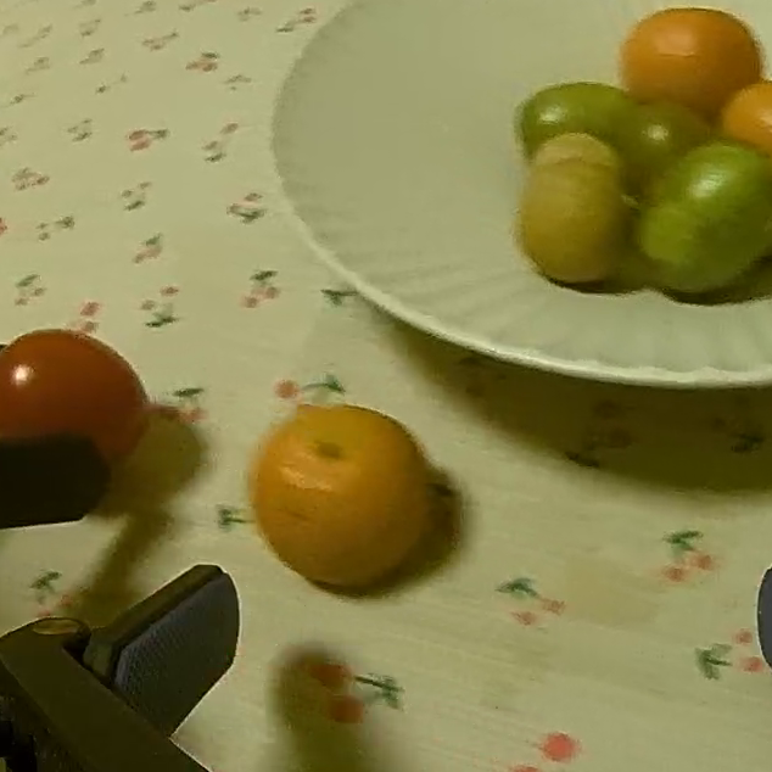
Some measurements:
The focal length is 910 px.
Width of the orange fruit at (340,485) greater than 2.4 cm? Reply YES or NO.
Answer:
YES
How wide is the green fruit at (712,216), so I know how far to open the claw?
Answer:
3.4 cm
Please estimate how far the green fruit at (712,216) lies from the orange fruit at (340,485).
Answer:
9.0 cm
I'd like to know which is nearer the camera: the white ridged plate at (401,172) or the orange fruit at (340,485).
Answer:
the orange fruit
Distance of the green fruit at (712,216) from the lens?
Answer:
17.7 cm
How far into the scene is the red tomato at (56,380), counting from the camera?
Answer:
17.9 cm
